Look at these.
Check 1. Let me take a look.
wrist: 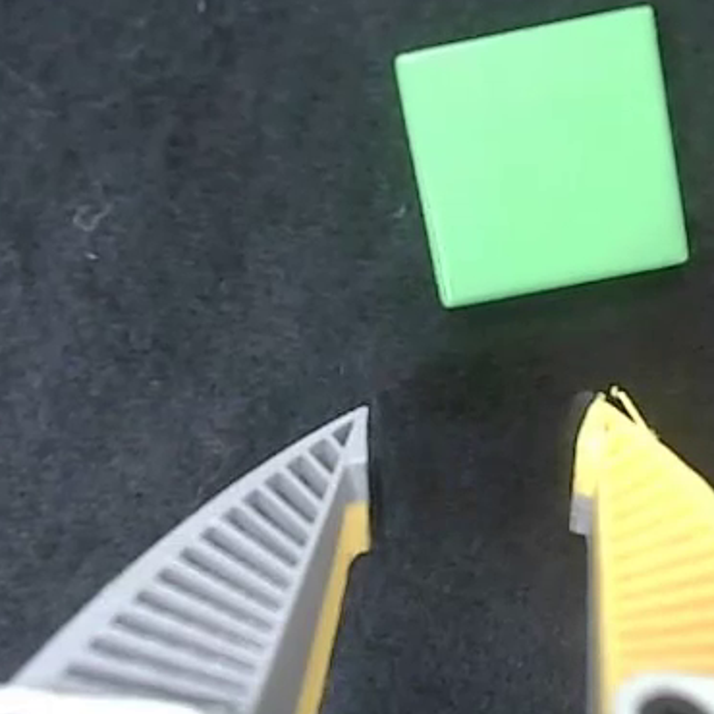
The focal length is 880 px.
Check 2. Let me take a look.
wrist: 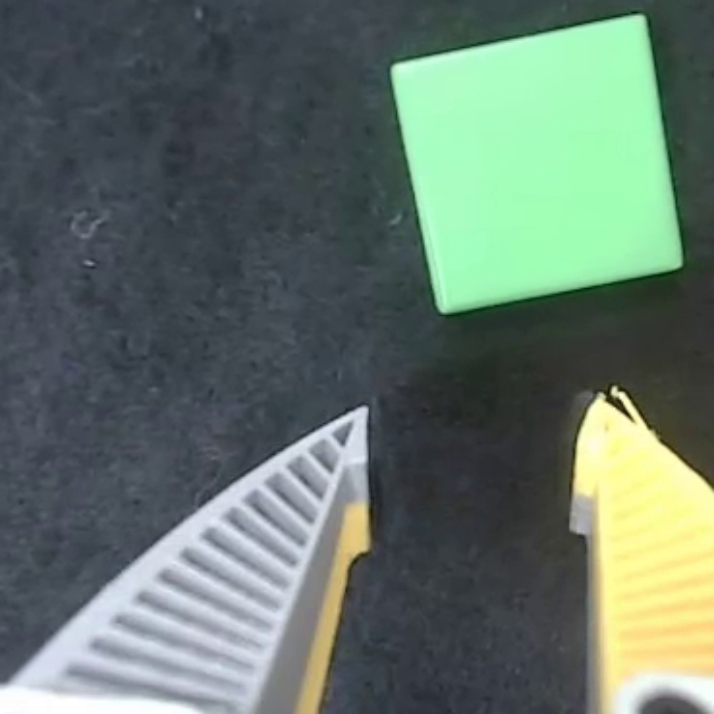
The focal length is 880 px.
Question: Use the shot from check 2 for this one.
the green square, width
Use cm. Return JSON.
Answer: {"answer_cm": 3.5}

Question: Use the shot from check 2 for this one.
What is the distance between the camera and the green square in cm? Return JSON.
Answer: {"answer_cm": 12.0}

